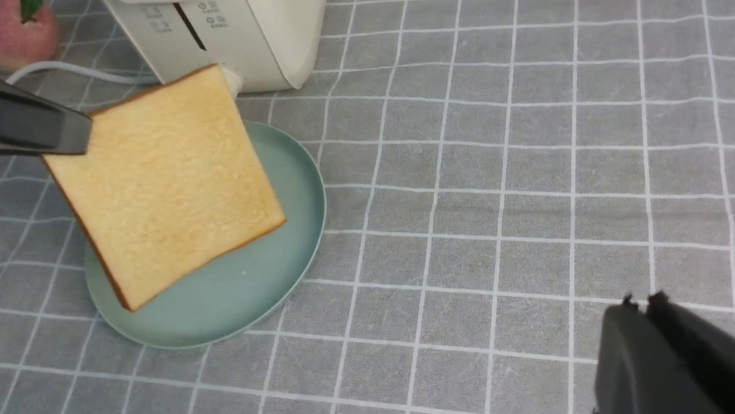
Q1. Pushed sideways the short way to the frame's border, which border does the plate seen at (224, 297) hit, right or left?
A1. left

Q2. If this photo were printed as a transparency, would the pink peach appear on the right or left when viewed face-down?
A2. right

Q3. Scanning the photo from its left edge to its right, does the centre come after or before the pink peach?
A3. after

